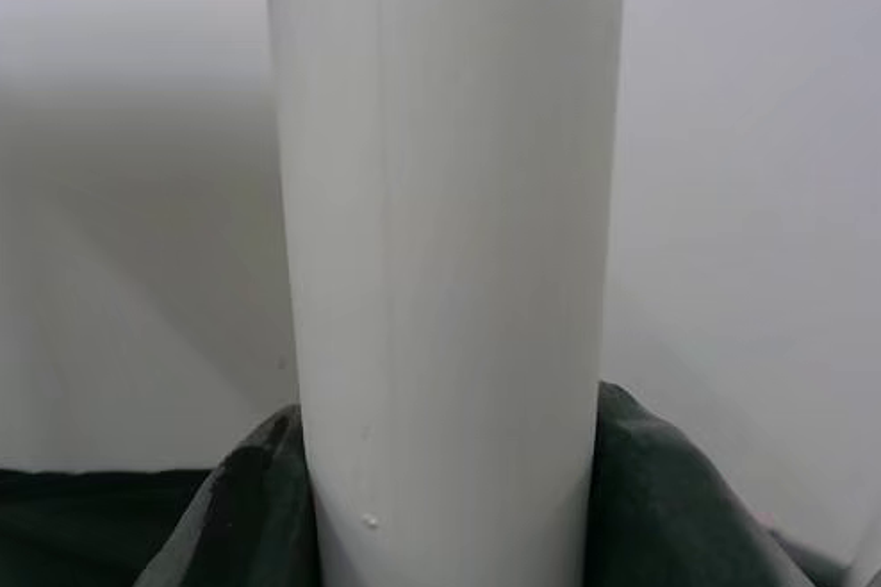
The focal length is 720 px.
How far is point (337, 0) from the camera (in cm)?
6.2
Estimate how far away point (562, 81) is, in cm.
6.3
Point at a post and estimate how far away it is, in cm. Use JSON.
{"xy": [448, 66], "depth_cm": 6.1}
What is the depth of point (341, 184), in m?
0.065
